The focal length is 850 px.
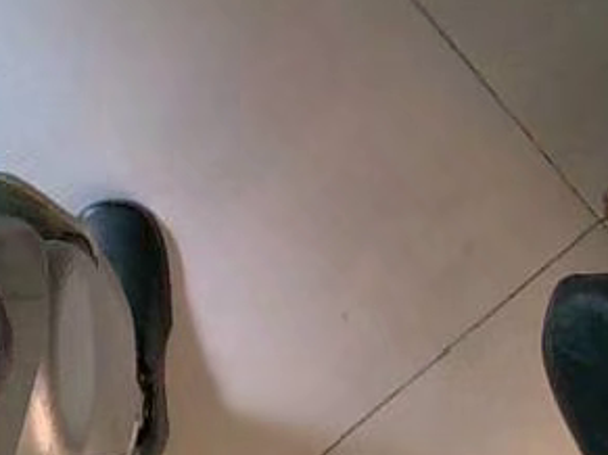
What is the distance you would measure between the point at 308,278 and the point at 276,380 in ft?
0.271

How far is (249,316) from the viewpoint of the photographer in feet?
2.056

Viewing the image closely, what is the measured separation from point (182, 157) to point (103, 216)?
0.071 metres

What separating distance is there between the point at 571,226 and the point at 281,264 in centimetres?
21.4

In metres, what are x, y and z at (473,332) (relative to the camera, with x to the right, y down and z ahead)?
(0.124, 0.078, 0.638)

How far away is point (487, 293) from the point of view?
2.088 feet

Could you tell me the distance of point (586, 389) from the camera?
9.4 cm

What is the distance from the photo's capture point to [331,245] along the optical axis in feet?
2.039

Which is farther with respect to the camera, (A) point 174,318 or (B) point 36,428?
(A) point 174,318

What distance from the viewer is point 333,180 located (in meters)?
0.612

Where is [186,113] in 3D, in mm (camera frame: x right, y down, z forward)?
(-83, -80, 595)

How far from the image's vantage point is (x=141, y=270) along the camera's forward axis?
0.571m

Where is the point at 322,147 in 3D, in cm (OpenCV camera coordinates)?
(1.2, -5.7, 60.7)

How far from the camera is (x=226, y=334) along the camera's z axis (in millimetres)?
628

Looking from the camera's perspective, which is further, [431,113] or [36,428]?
[431,113]

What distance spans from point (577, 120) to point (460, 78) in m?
0.091

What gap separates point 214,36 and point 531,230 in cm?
26.9

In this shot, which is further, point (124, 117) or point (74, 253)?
point (124, 117)

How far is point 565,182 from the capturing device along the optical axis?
0.630m

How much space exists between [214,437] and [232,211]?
6.74 inches

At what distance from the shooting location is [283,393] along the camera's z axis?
2.100 feet
